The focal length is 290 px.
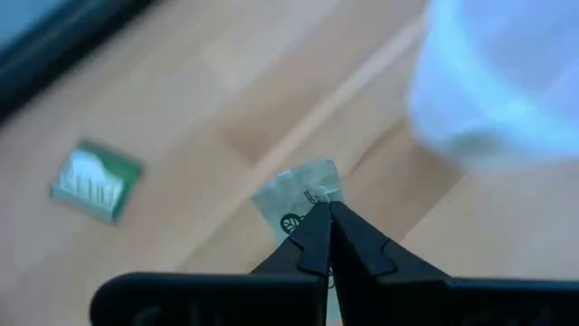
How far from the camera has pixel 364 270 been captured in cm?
6.2

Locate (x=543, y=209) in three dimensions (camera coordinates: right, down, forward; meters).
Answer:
(0.150, 0.026, 0.173)

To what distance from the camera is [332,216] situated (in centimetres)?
9.0

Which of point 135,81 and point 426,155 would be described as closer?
point 426,155

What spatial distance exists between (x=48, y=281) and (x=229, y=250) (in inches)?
4.50

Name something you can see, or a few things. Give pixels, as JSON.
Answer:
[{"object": "small green-and-white paper sachet", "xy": [298, 196]}]

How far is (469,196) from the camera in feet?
0.584

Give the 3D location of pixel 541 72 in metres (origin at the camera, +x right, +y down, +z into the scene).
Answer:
(0.169, -0.063, 0.197)

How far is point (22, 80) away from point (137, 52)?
82mm

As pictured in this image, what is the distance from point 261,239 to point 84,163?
0.133 m

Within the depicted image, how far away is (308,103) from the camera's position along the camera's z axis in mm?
200

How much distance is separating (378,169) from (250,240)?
0.091m

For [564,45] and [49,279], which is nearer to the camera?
[49,279]

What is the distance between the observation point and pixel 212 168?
0.631 ft

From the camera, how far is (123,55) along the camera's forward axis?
21.9cm

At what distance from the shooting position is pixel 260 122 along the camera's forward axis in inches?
7.82

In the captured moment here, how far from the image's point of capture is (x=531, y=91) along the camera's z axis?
19.3 centimetres
